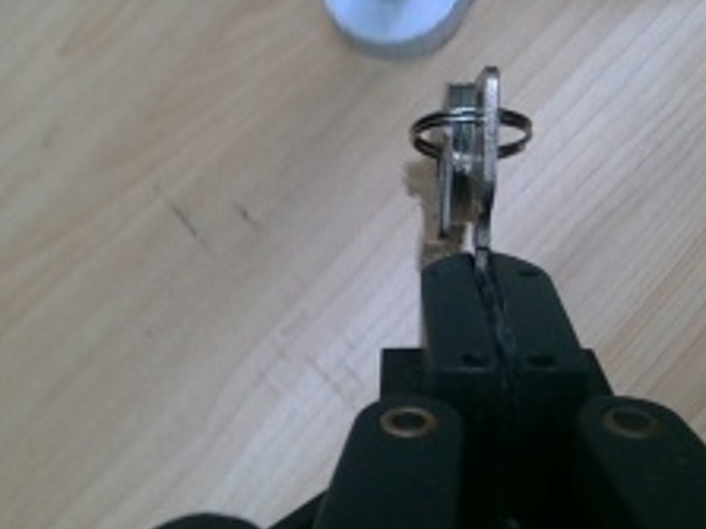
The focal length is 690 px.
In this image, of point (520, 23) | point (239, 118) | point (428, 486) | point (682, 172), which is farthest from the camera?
point (239, 118)

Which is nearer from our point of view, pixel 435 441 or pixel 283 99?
pixel 435 441

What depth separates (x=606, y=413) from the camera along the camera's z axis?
7.3cm

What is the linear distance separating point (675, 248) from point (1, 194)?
0.931 ft

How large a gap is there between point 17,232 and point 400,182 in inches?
6.68

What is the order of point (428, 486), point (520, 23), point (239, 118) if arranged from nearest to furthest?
point (428, 486), point (520, 23), point (239, 118)

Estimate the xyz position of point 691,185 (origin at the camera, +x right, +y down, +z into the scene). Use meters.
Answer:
(0.127, -0.030, 0.248)

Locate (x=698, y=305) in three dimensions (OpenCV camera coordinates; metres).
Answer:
(0.127, 0.015, 0.242)

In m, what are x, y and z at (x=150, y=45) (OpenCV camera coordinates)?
(-0.088, -0.095, 0.309)

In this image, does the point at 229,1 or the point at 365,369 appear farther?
the point at 229,1

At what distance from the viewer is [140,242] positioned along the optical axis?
0.297m

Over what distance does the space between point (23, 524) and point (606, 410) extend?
0.945ft

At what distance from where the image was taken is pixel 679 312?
0.243 meters

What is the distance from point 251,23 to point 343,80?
0.163 ft

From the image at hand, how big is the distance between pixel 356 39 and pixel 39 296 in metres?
0.173

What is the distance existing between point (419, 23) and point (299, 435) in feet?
0.549

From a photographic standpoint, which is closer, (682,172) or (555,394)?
(555,394)

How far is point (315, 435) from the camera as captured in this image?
0.269 meters

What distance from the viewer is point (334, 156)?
0.282 metres

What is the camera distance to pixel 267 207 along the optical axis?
0.938 feet

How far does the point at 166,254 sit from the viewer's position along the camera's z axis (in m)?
0.293

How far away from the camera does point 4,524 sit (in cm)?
29.5

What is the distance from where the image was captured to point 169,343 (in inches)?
11.34
